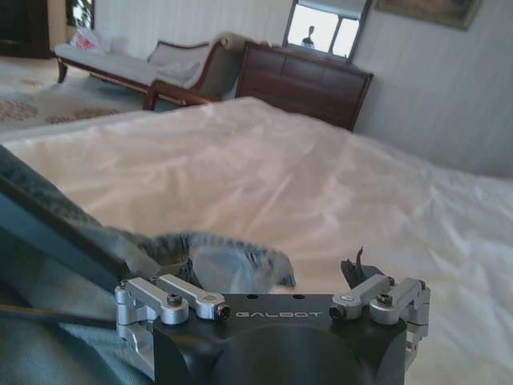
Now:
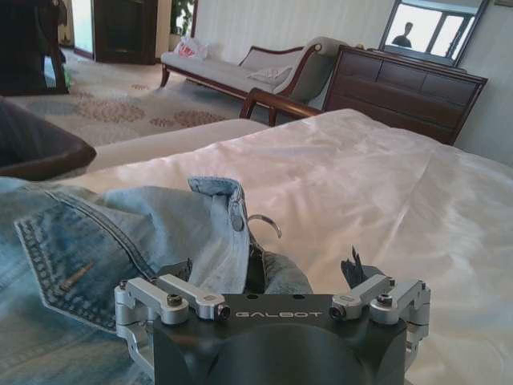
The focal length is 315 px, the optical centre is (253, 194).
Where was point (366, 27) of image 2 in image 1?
[269, 25]
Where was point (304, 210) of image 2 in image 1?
[184, 184]
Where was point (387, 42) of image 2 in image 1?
[290, 41]
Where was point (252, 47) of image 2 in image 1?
[159, 42]
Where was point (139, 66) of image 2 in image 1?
[31, 60]
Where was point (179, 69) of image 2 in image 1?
[78, 63]
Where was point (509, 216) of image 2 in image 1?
[381, 182]
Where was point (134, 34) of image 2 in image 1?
[20, 23]
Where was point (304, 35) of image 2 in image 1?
[211, 32]
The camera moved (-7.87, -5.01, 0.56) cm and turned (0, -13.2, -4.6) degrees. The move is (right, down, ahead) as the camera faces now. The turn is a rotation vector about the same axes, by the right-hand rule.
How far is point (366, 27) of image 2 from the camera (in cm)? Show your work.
Match in image 1: (269, 25)
Lens distortion: small
With the camera's turn undone = (269, 25) rotated by (0, 13.2, 4.6) degrees = (358, 22)
Parallax in x = 358 - 366 = -8 px, too small to triangulate
Depth ~ 300.9 cm
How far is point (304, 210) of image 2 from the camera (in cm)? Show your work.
Match in image 1: (184, 184)
Lens distortion: small
With the camera's turn undone = (184, 184) rotated by (0, 13.2, 4.6) degrees = (259, 182)
Parallax in x = 259 - 304 = -45 px
Pixels from centre = 259 - 253 = 6 px
Depth = (focal length * move right - pixels from centre * move ahead) / parallax = (315 * (-7.87) - 6 * 0.56) / (-45) = (-2479.05 - 3.36) / (-45) = -2482.41 / (-45) = 55.2 cm
